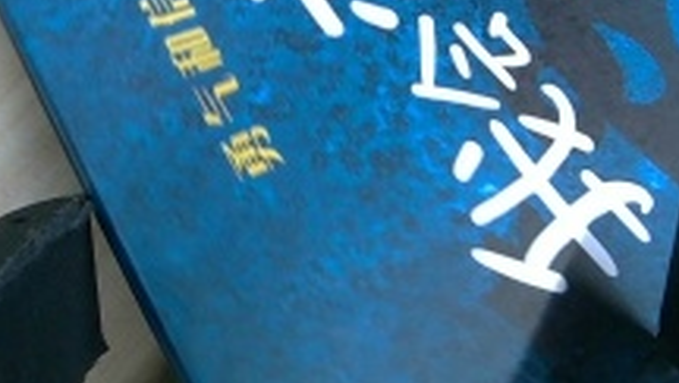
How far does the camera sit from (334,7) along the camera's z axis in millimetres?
119

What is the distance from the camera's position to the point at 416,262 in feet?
0.322

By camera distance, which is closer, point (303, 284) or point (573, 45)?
point (303, 284)

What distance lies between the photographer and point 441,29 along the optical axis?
0.123m

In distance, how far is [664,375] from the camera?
3.91 inches

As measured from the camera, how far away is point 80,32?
102 mm

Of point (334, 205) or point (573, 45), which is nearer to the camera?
point (334, 205)

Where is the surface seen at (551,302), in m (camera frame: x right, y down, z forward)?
(0.031, 0.016, 0.100)

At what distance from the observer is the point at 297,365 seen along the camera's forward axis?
0.089 m

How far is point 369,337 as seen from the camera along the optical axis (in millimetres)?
92

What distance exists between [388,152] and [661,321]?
1.82 inches

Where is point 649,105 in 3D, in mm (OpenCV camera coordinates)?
(58, -16, 128)

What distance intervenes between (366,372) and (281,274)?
17mm

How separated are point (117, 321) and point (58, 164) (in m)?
0.033

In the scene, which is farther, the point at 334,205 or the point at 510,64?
the point at 510,64

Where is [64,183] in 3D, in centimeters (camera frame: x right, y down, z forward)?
(-5.3, -0.2, 12.9)

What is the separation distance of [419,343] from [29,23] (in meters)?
0.074

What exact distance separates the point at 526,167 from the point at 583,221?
1.2cm

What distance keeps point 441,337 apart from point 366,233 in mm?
18

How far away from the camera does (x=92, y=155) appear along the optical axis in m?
0.095

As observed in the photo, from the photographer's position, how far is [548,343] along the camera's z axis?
9.7cm
